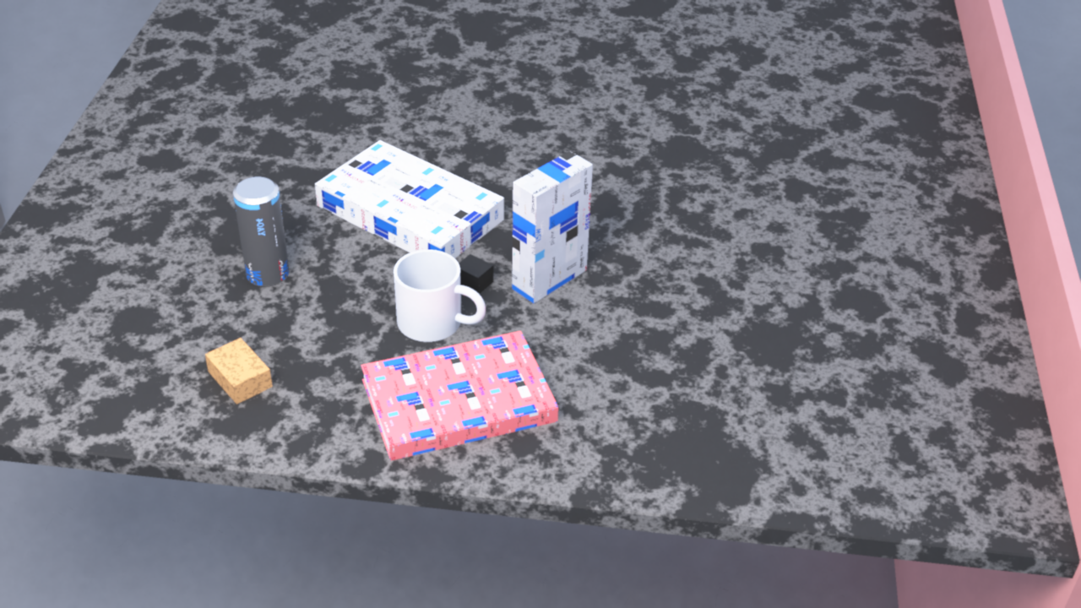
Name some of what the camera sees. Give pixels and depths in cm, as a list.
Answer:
- mug [431, 306]: 156.1 cm

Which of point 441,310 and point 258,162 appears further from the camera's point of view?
point 258,162

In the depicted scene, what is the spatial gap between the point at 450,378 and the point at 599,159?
1.651 feet

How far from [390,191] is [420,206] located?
5.2cm

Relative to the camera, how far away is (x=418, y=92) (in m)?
2.008

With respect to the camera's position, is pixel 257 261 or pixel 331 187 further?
pixel 331 187

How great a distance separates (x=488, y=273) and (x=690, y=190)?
0.341 meters

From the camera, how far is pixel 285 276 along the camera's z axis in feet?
5.479

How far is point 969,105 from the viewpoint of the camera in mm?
2014

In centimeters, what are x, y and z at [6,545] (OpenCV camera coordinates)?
(-90.6, 41.1, 228.9)

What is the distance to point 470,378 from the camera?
1.517m

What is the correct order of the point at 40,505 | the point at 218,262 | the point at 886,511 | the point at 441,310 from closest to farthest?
the point at 886,511, the point at 441,310, the point at 218,262, the point at 40,505

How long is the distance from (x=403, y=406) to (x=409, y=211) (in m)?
0.336

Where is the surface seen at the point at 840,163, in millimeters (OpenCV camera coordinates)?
(421, -197, 1893)

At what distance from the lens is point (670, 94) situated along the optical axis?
201.9 cm

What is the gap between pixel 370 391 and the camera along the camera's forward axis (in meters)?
1.499

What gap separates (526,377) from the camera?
1.520m

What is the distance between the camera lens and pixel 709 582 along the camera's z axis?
7.425 ft
